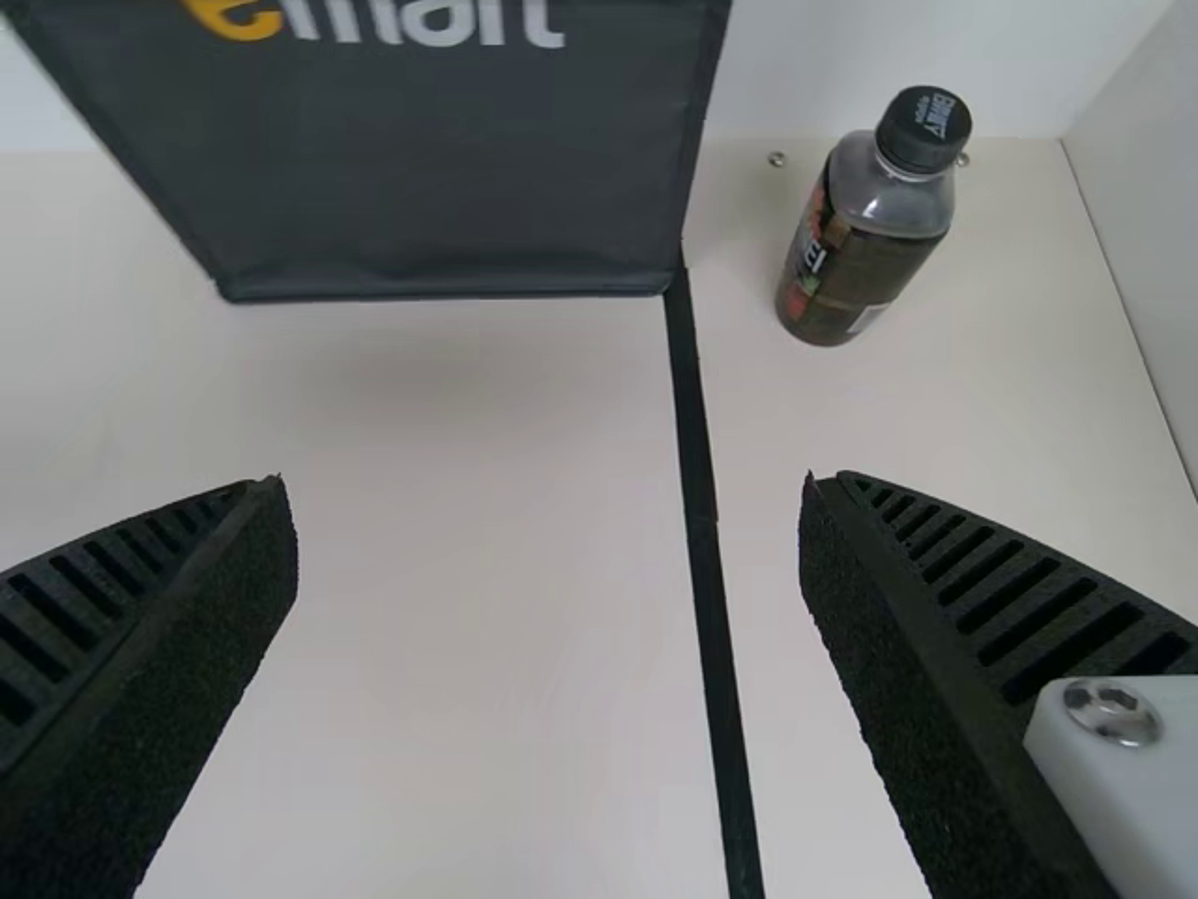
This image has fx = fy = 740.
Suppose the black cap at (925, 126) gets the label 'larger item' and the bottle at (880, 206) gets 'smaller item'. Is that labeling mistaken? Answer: yes
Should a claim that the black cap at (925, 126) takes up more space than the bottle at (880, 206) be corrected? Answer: yes
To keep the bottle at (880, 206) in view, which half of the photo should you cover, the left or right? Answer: left
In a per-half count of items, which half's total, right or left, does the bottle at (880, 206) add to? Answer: right
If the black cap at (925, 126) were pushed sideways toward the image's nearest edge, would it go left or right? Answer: right
